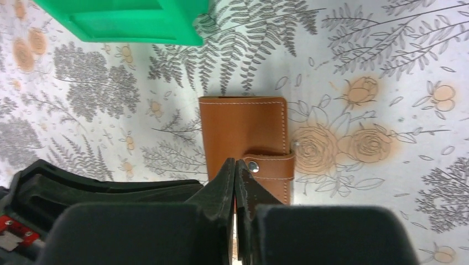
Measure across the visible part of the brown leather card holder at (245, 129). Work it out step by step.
Real size ≈ 7.3 cm
Opposite edges: (204, 150), (290, 150)
Size in pixels = 290 - 204 = 86 px
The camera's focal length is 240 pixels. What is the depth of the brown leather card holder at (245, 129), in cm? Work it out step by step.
Distance from the camera = focal length · real size / size in pixels = 240 · 7.3 / 86 = 20.4 cm
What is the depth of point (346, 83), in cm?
16.4
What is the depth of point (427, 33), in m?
0.14
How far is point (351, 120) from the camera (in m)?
0.17
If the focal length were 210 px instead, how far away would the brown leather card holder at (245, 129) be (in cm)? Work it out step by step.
Distance from the camera = focal length · real size / size in pixels = 210 · 7.3 / 86 = 17.8 cm
